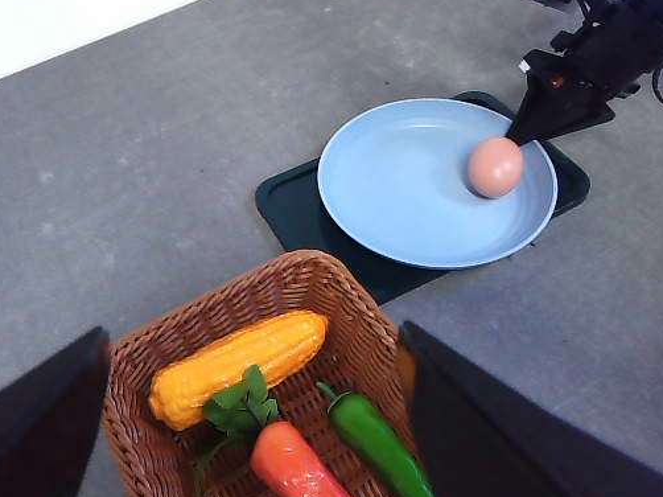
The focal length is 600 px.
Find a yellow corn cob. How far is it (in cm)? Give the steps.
Position in the image: (279, 344)
Edges: (152, 407), (327, 323)
Size in the image = sqrt((327 - 152)^2 + (407 - 323)^2) = 194 px
Real size: about 13.8 cm
Depth = focal length * real size / size in the image = 600 * 13.8 / 194 = 42.7 cm
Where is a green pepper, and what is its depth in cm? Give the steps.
Position in the image: (361, 426)
Edges: (363, 459), (394, 433)
Size in the image = sqrt((394 - 363)^2 + (459 - 433)^2) = 40 px
Real size: about 2.7 cm
Depth = focal length * real size / size in the image = 600 * 2.7 / 40 = 40.5 cm
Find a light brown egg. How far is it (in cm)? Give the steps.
Position in the image: (497, 161)
Edges: (481, 195), (509, 139)
Size in the image = sqrt((509 - 481)^2 + (195 - 139)^2) = 63 px
Real size: about 5.8 cm
Depth = focal length * real size / size in the image = 600 * 5.8 / 63 = 55.2 cm
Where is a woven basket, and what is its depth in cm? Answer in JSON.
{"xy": [355, 360], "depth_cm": 44.1}
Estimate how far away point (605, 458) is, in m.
0.077
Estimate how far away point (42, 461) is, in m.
0.093
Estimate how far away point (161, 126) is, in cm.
67.7
